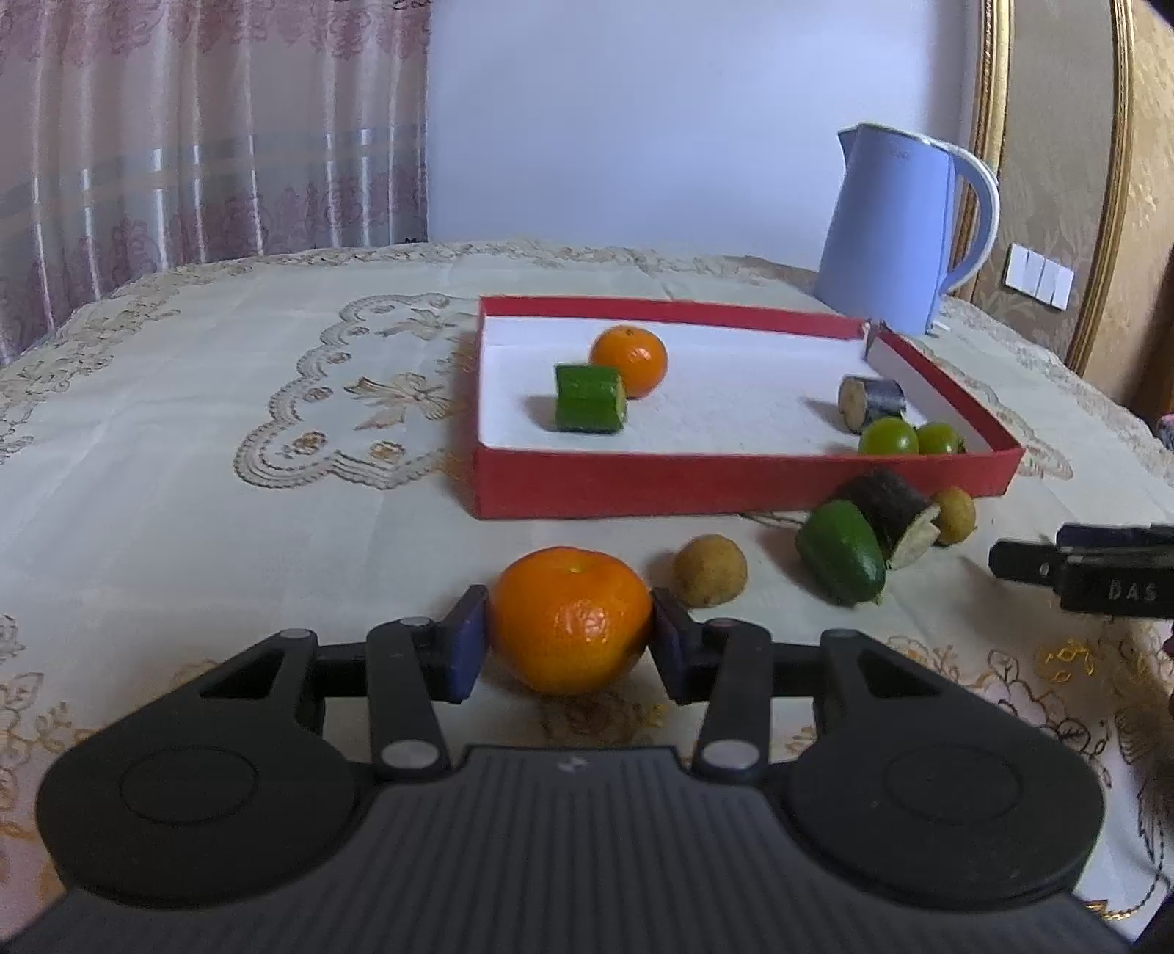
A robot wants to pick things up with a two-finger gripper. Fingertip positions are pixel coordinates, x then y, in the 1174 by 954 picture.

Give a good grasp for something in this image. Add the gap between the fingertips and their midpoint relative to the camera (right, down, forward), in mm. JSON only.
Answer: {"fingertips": [[533, 412], [641, 424]], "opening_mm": 55, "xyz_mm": [7, -24, 274]}

